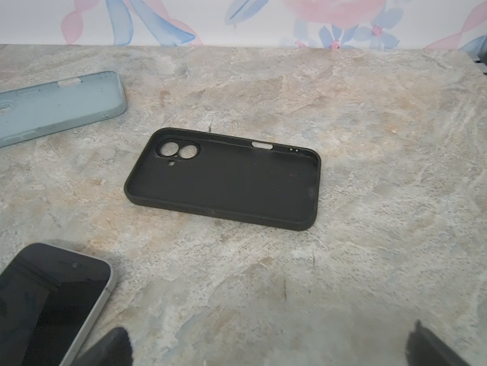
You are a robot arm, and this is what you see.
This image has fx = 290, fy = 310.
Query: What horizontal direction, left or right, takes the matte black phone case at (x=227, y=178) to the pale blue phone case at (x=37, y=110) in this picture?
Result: Left
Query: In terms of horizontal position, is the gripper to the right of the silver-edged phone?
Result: Yes
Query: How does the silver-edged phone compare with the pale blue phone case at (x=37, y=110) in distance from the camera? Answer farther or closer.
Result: Closer
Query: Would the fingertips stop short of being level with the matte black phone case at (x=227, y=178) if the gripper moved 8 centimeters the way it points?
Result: Yes
